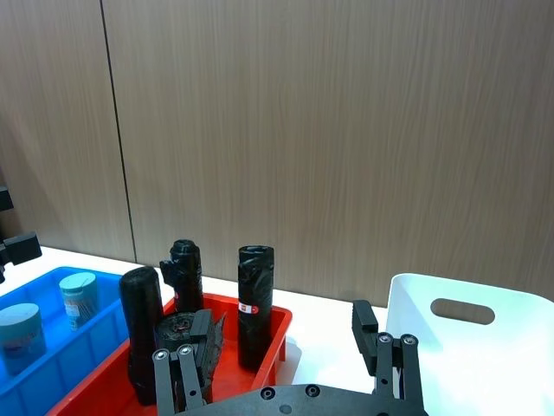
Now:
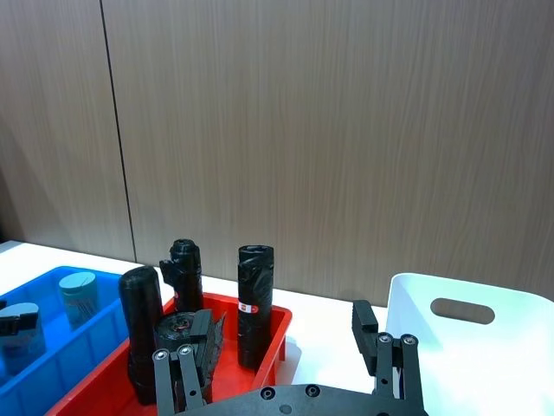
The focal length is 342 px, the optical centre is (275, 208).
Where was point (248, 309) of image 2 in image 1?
[249, 310]
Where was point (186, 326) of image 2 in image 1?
[186, 326]
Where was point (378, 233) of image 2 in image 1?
[378, 233]
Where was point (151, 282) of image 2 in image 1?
[152, 283]
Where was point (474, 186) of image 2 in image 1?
[474, 187]
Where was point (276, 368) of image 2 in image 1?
[276, 368]
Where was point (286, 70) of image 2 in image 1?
[287, 70]
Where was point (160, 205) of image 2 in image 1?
[160, 206]
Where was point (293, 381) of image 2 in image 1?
[294, 381]
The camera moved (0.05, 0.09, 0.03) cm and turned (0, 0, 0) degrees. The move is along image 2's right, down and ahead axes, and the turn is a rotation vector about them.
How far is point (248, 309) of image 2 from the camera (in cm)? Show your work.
Match in image 1: (249, 310)
Lens distortion: small
With the camera's turn undone = (249, 310) rotated by (0, 0, 0) degrees = (249, 310)
Disparity in x = 249 - 248 = 1 px, too small to triangulate
Depth: about 42.8 cm
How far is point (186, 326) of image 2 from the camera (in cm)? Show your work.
Match in image 1: (186, 326)
Lens distortion: small
With the camera's turn undone = (186, 326) rotated by (0, 0, 0) degrees = (186, 326)
Disparity in x = 186 - 186 = 0 px, too small to triangulate
Depth: about 28.7 cm
